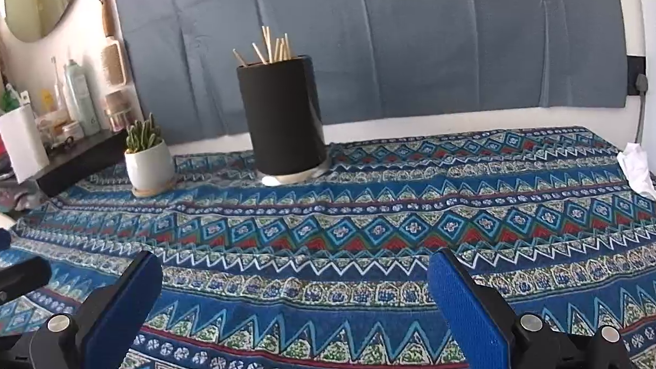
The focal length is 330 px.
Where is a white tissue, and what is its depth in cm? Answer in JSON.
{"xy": [17, 129], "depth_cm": 52.3}
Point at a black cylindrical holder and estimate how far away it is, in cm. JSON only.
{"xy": [280, 97], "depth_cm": 42.2}
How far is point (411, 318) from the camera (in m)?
0.20
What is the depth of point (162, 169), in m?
0.49
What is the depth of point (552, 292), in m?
0.17
